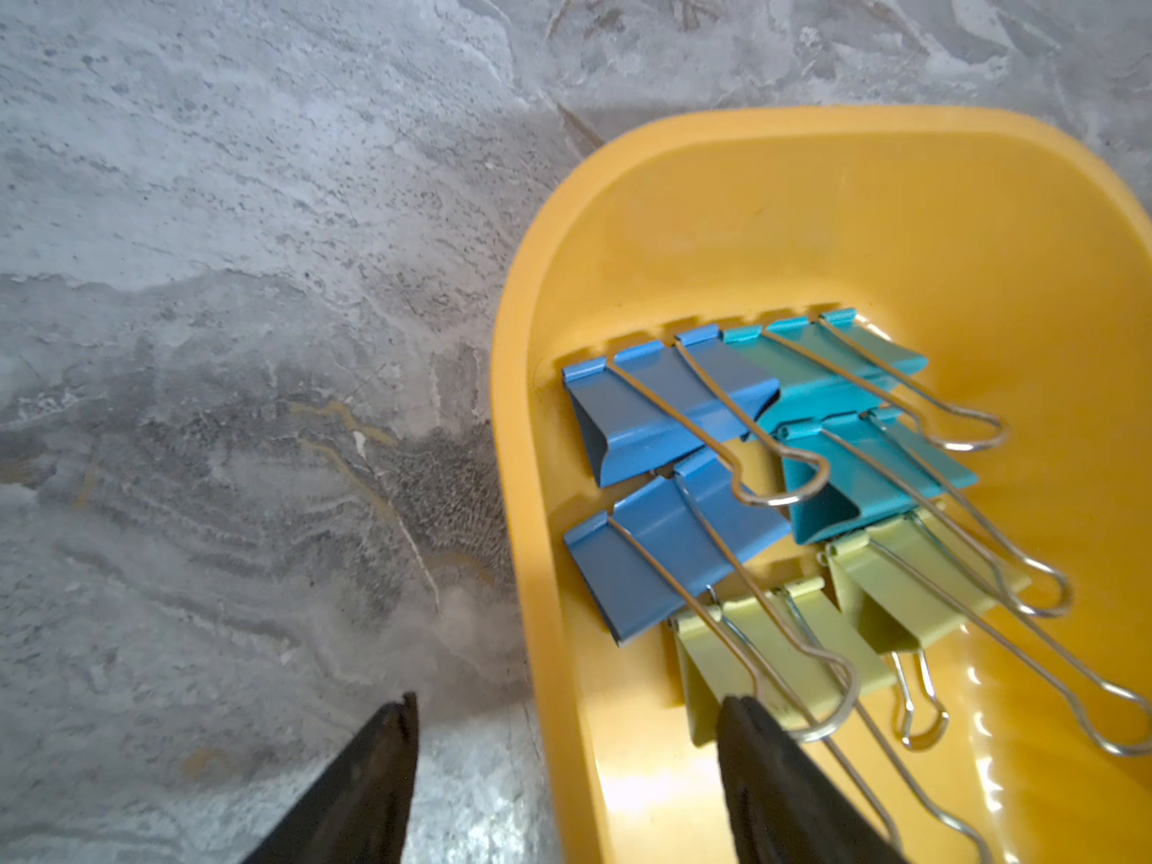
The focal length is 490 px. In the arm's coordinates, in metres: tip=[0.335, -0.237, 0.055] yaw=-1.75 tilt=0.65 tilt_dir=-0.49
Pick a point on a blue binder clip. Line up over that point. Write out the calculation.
Blue binder clip: at (875, 451)
Going straight down, the gripper lands at: (540, 654)
Error right in the image ≈ 0.091 m
Error up in the image ≈ 0.052 m
Image right, in the arm's axes = (cos(yaw), sin(yaw)) = (cos(-1.75), sin(-1.75)) = (-0.178, -0.984)
Image up, in the arm's axes = (-sin(yaw), cos(yaw)) = (0.984, -0.178)
Move = error right × image right + error up × image up = 0.091 × (-0.178, -0.984) + 0.052 × (0.984, -0.178) = (0.035, -0.099) m
Target = tip + move = (0.335, -0.237) + (0.035, -0.099) = (0.370, -0.336) m
Length of the move = √(0.035² + (-0.099)²) = 0.105 m
Lined up already (within 0.02 m)? 0.105 ≥ 0.02, so no
